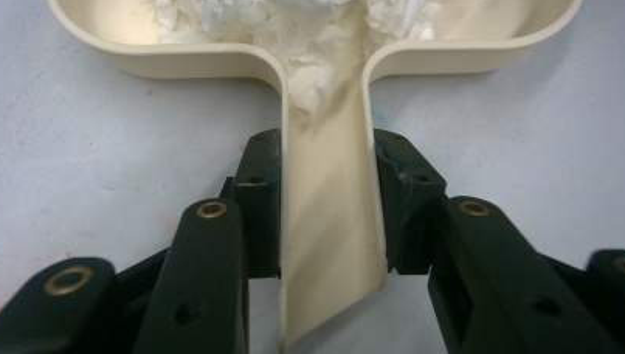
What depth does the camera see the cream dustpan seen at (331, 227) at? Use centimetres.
10.0 centimetres
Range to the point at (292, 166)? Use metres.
0.104 metres
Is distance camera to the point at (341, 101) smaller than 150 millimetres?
Yes
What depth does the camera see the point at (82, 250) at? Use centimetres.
11.0 centimetres
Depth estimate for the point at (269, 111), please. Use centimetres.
12.2 centimetres
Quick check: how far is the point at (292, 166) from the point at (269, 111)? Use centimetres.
2.9 centimetres
